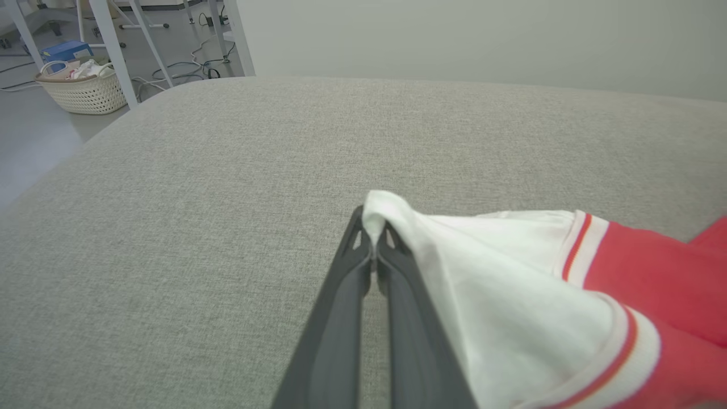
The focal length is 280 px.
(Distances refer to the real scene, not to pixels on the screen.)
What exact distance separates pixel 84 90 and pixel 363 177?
1319mm

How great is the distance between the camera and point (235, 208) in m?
0.20

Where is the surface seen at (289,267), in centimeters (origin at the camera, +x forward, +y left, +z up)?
(16.6, 4.3, -4.3)

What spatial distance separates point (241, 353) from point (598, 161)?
298mm

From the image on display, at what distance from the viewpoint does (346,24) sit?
55.4 cm

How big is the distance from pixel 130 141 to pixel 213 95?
0.11 metres

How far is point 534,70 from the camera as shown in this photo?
0.55 metres

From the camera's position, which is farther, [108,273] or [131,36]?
[131,36]

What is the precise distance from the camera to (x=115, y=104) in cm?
104.4

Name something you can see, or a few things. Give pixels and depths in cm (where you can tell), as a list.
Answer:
- floor (34, 142)
- basket (86, 91): 97.3 cm

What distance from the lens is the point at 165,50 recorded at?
65.12 inches

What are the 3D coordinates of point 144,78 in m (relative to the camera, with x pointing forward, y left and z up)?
(1.297, 1.047, 0.567)

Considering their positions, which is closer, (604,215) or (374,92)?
(604,215)

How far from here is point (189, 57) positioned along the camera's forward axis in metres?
1.52

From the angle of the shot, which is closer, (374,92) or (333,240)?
(333,240)

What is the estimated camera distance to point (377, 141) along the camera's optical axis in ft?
0.83

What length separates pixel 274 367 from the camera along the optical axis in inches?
5.22

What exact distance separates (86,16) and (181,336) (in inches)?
102.76
